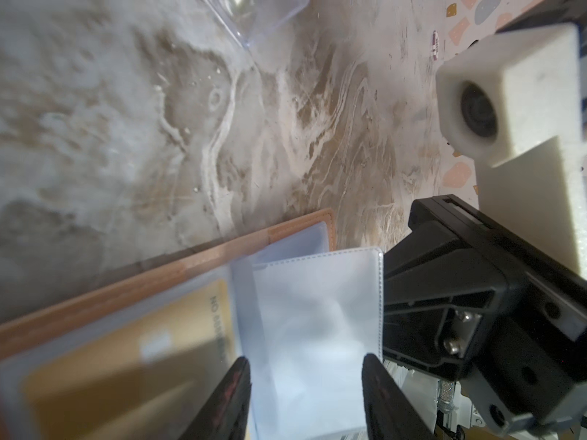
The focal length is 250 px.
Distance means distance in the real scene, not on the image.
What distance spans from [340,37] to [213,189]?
0.472 feet

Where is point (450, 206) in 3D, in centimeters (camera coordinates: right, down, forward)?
(9.1, -0.7, 13.8)

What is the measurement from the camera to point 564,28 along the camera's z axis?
0.06 m

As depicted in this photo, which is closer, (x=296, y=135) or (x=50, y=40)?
(x=50, y=40)

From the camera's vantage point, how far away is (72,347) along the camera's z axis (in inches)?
2.58

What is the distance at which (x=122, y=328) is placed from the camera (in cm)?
7.3

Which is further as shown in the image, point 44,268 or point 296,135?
point 296,135

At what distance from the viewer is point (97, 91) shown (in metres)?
0.07

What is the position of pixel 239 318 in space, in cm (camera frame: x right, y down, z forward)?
(-2.3, 3.9, 10.5)

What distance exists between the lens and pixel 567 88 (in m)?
0.06

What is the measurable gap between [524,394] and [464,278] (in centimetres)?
5.2

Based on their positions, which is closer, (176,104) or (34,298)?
(34,298)

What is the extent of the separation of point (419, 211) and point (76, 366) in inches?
6.21

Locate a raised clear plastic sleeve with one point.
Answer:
[316, 304]

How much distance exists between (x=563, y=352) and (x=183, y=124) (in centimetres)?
16.0

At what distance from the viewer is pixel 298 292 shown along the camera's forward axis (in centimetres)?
10.2

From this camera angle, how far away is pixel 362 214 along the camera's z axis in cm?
21.6

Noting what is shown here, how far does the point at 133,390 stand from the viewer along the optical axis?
0.07 meters
